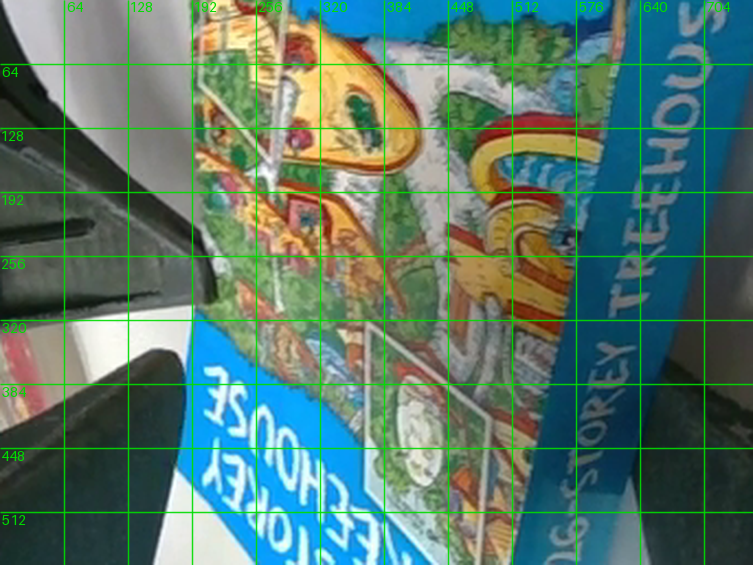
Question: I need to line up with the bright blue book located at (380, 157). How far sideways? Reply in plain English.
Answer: Just about 0.3 cm to the left.

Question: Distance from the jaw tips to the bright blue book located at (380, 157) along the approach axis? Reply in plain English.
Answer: 2.5 cm or so.

